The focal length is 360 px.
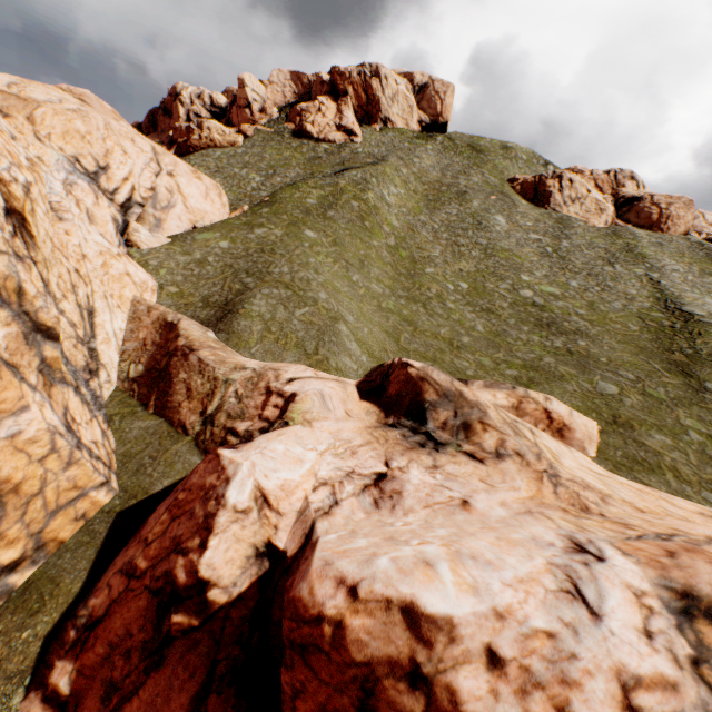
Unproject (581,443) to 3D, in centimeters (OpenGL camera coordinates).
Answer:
(1087, -421, -1717)

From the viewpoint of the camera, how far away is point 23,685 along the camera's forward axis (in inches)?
332

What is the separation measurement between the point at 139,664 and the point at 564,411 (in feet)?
59.8

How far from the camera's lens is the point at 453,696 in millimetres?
5238

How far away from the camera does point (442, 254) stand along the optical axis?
37.0 metres

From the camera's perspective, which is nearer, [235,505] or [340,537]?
[340,537]

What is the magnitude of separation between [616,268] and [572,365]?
69.6 ft

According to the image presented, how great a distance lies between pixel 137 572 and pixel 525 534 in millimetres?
9924

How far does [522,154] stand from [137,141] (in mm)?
73172

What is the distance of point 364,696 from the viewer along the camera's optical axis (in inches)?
216

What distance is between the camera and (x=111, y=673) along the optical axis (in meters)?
8.10

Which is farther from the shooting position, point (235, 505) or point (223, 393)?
point (223, 393)

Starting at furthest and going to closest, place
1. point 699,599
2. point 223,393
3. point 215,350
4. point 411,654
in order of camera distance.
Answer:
point 215,350 > point 223,393 > point 699,599 > point 411,654

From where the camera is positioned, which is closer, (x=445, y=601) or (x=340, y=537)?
(x=445, y=601)

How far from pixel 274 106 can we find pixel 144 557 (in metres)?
84.5

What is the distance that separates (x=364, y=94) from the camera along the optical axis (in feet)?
221

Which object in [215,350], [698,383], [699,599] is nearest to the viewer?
[699,599]

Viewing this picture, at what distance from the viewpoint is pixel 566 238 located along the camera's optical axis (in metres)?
44.3

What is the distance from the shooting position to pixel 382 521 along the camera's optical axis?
998cm

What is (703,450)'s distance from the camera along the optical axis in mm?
17578

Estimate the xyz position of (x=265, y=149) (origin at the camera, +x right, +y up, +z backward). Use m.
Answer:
(-15.17, 34.53, -59.56)

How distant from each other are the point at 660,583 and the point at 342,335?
1656 centimetres

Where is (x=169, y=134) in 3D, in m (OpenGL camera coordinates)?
(-35.17, 41.89, -67.19)
